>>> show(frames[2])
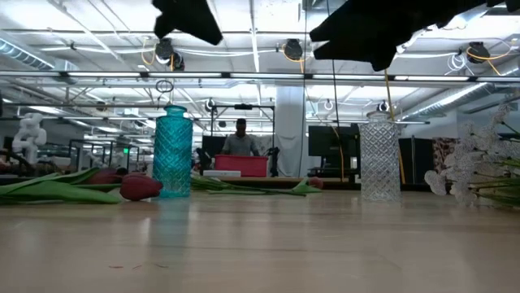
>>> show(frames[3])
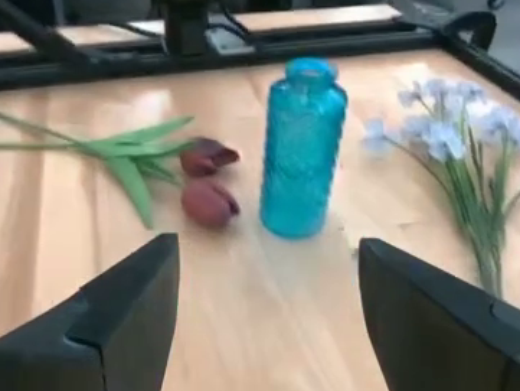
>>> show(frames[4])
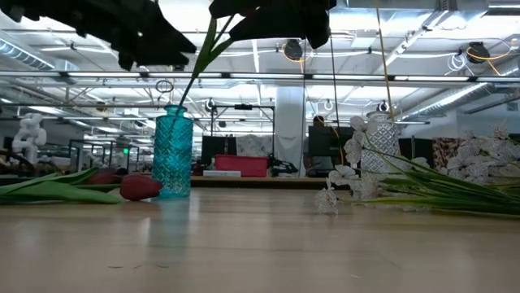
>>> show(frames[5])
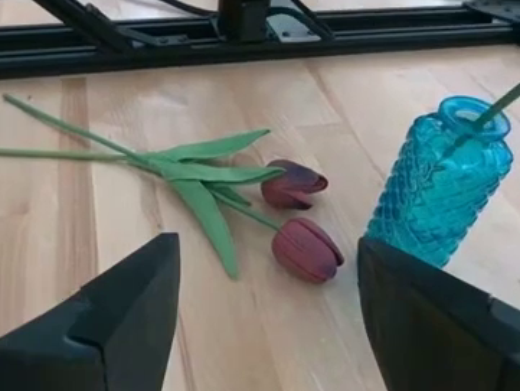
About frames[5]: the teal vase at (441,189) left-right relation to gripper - Right
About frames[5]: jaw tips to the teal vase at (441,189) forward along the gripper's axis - 0.133 m
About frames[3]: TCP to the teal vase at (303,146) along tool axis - 0.204 m
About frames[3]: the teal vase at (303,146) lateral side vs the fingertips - Right
